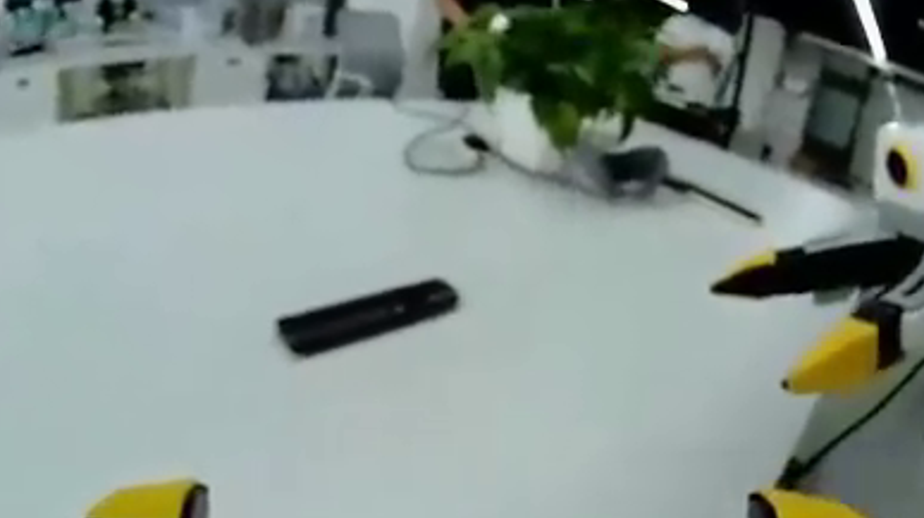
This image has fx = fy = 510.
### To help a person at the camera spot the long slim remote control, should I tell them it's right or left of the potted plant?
left

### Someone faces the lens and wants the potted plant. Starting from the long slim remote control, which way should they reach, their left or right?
left

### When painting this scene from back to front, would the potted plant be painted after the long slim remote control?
no

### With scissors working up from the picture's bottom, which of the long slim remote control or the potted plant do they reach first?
the long slim remote control

